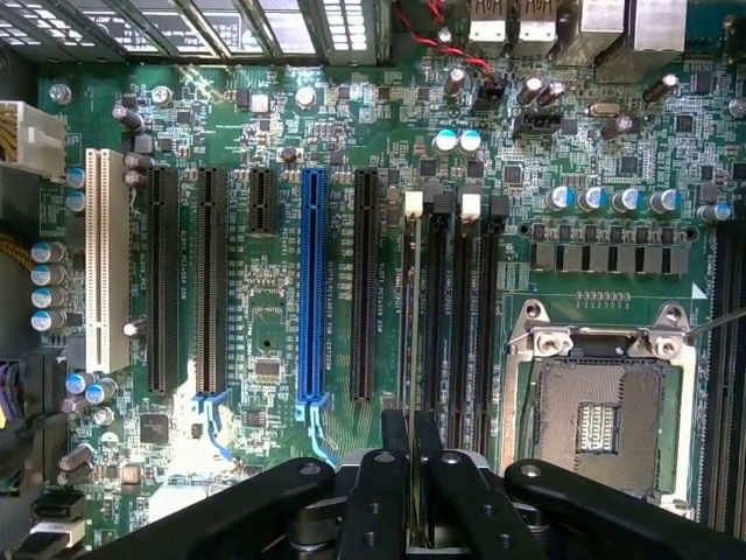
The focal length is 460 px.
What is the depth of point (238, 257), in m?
0.19
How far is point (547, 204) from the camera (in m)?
0.18
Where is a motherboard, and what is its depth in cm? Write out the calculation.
Position in the image: (351, 244)
Edges: (54, 306), (713, 289)
Size in pixels = √((713 − 54)² + (306 − 289)²) = 659 px
Actual size ≈ 26.8 cm
Distance = focal length × actual size / size in pixels = 460 × 26.8 / 659 = 18.7 cm
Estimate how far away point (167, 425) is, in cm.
19.1
